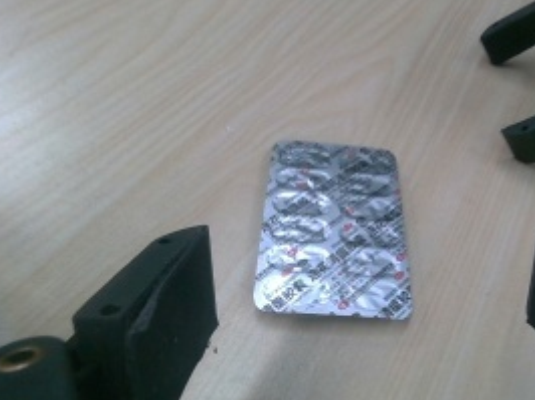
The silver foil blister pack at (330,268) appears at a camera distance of 0.16 meters.
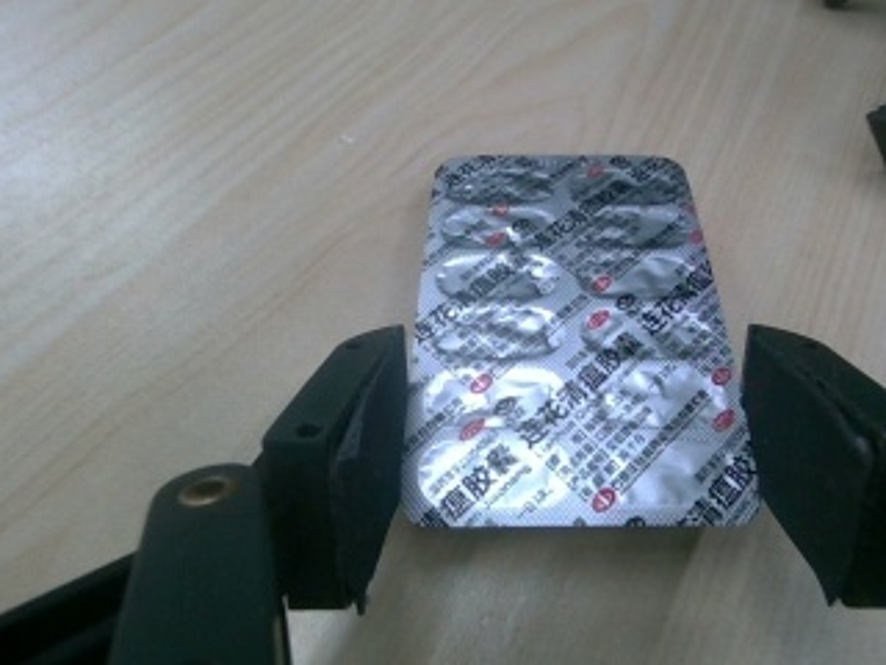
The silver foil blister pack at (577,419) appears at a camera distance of 0.09 meters.
